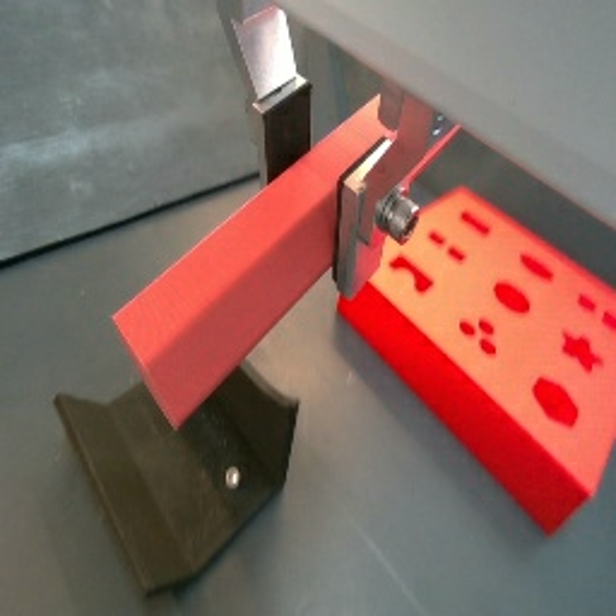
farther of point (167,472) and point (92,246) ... Point (92,246)
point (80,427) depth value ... 9.4 inches
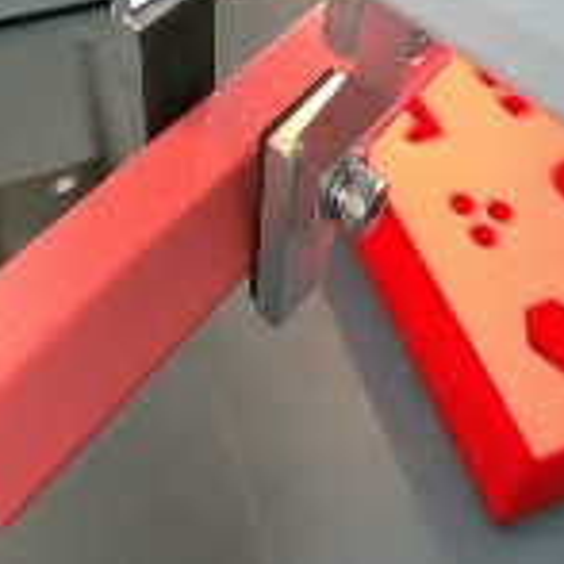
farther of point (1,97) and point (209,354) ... Point (1,97)
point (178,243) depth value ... 5.0 inches
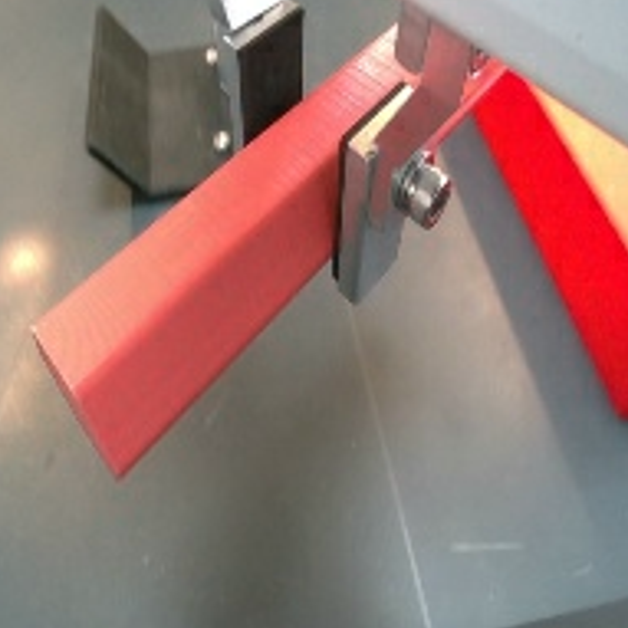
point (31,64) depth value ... 14.7 inches
